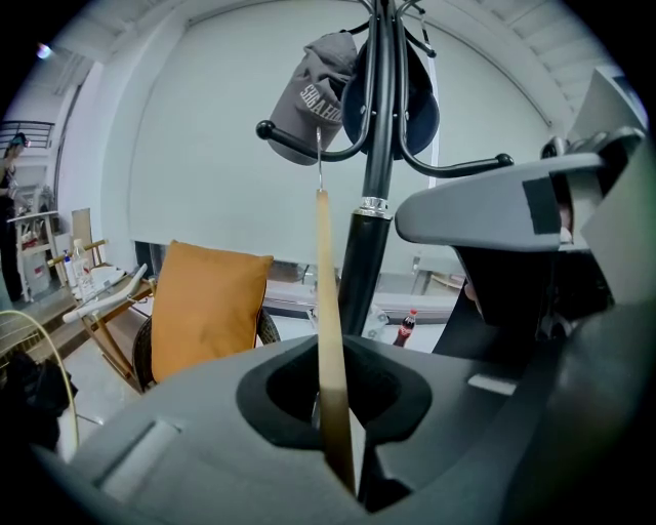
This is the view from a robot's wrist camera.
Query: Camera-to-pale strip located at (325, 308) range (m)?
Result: about 0.098 m
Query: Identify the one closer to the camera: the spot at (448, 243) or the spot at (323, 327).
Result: the spot at (448, 243)
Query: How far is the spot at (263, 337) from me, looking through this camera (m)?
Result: about 0.441 m
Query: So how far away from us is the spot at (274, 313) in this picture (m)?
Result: about 0.841 m
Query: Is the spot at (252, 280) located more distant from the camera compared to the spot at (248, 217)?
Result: nope
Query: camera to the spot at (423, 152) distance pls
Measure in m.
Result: about 0.544 m
